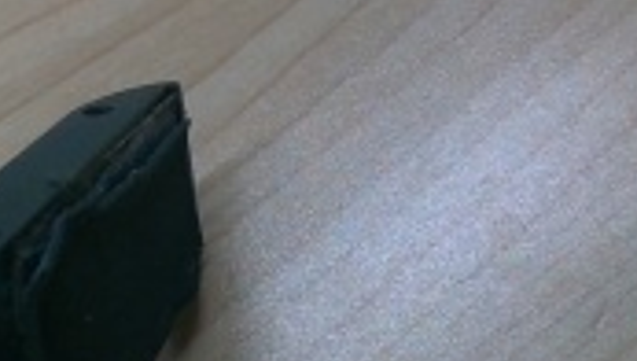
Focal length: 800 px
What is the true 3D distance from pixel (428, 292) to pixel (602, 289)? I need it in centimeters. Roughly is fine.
2 cm
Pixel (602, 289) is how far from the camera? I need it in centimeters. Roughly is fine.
10 cm
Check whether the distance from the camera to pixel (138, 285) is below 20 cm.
Yes
